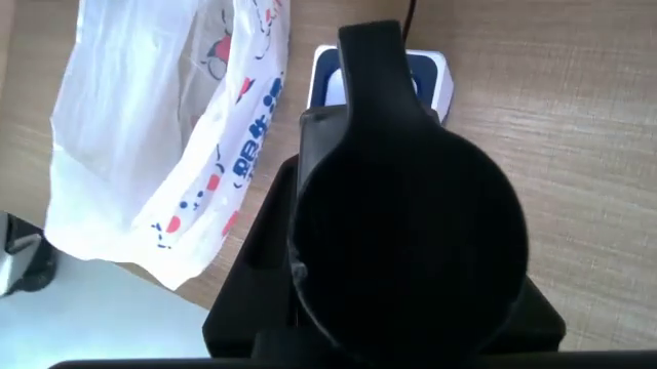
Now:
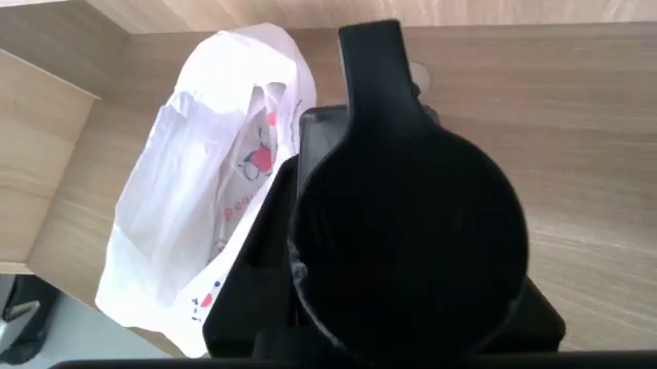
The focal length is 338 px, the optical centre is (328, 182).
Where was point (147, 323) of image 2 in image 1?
[106, 254]
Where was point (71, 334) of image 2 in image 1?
[79, 262]
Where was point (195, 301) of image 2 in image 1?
[157, 227]
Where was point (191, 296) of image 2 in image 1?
[151, 221]
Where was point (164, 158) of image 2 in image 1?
[103, 56]
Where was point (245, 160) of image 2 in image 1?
[209, 54]
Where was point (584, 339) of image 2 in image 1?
[638, 245]
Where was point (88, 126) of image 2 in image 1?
[17, 29]
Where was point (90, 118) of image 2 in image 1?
[17, 18]
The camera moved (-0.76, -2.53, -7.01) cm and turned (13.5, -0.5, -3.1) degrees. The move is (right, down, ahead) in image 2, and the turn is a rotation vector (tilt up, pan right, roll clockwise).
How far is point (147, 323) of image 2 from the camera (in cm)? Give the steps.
Same point in image 1: (106, 254)
Lens distortion: small
Without the rotation = (106, 254) rotated by (-13.5, 0.5, 3.1) degrees = (87, 329)
Disparity in x = 87 - 147 = -60 px
Pixels from centre = 87 - 328 = -241 px
Depth = (focal length * move right - pixels from centre * move ahead) / disparity = (338 * (-0.76) - (-241) * (-7.01)) / (-60) = (-256.88 - 1689.41) / (-60) = -1946.29 / (-60) = 32.4 cm
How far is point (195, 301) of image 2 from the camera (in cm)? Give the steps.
Same point in image 1: (157, 227)
Lens distortion: small
Without the rotation = (157, 227) rotated by (-13.5, 0.5, 3.1) degrees = (146, 302)
Disparity in x = 146 - 195 = -49 px
Pixels from centre = 146 - 328 = -182 px
Depth = (focal length * move right - pixels from centre * move ahead) / disparity = (338 * (-0.76) - (-182) * (-7.01)) / (-49) = (-256.88 - 1275.82) / (-49) = -1532.7 / (-49) = 31.3 cm
